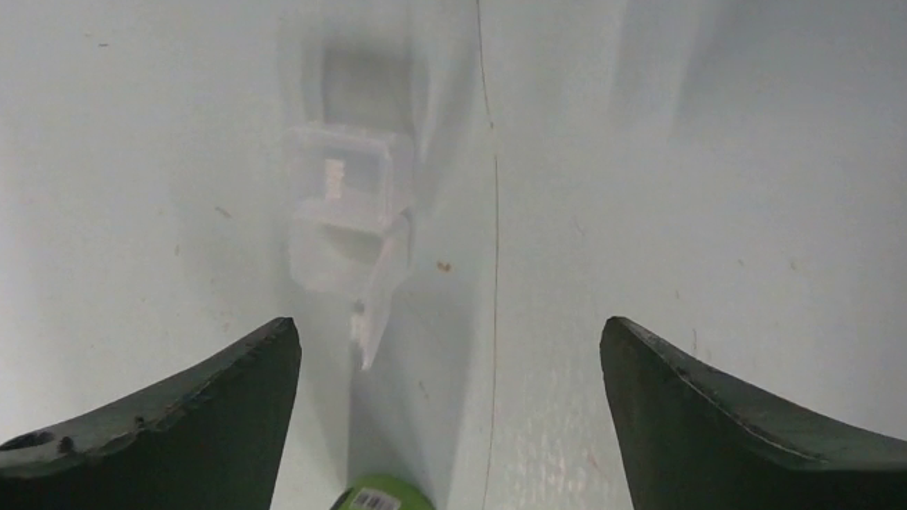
If I wanted my jaws lined up with the containers located at (348, 204), how far would I slide sideways?
A) right: 34 millimetres
B) left: 34 millimetres

B)

How far forward of the tool tip is the containers located at (348, 204), along the tool axis?
A) 57 millimetres
B) 14 millimetres
C) 114 millimetres
D) 28 millimetres

A)

